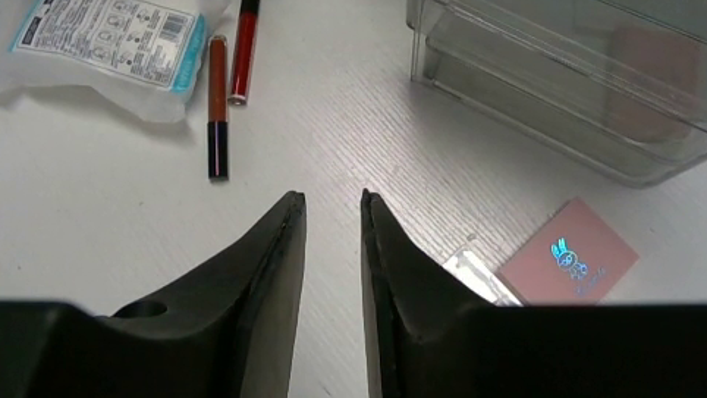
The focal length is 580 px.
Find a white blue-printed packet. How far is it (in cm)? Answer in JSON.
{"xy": [129, 46], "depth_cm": 37.8}
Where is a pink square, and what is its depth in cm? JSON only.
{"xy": [577, 257], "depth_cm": 35.3}
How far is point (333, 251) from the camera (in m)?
0.368
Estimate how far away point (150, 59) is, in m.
0.377
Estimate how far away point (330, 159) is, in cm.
38.7
